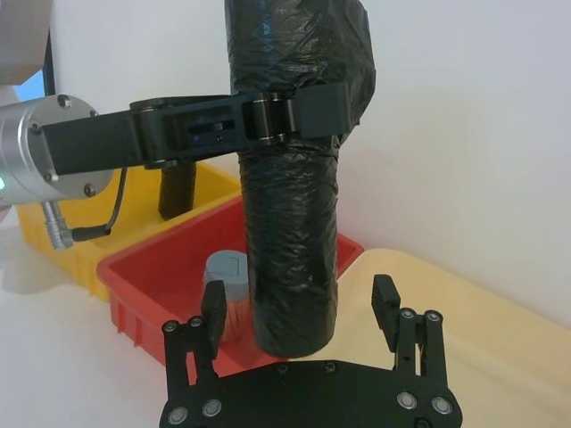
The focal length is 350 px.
how far away is pixel [369, 161] from the camera in this shot
a: 73.5 centimeters b: 16.3 centimeters c: 44.5 centimeters d: 26.9 centimeters
c
please estimate depth for pixel [504, 292]
a: 40.5 centimeters b: 13.3 centimeters c: 70.7 centimeters d: 23.2 centimeters
a
Find how much deeper pixel [238, 249] is than pixel [338, 348] in this image.
a: 18.3 centimeters b: 60.5 centimeters c: 10.0 centimeters d: 33.3 centimeters
c
From the camera, how far is pixel [130, 312]?
a: 30.2 centimeters b: 9.6 centimeters c: 17.0 centimeters
a
Please report the distance between the lens and pixel [302, 321].
a: 41.7 centimeters b: 25.4 centimeters c: 15.5 centimeters d: 68.5 centimeters
c
Pixel [443, 226] is how far from the camera?
a: 29.3 centimeters b: 20.5 centimeters c: 42.0 centimeters
c
